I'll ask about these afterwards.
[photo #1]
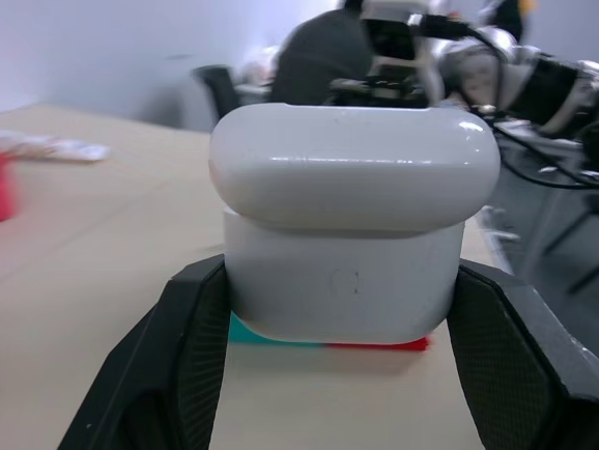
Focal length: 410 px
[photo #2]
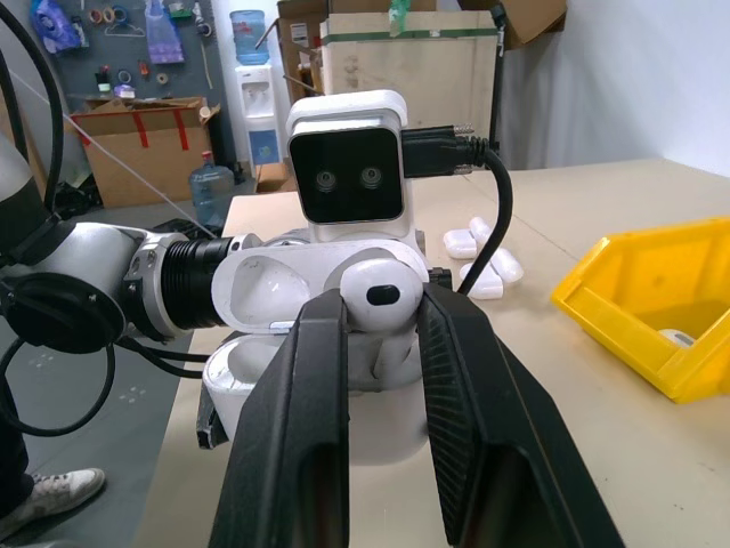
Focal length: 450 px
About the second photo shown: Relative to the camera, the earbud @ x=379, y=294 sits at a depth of 96 mm.
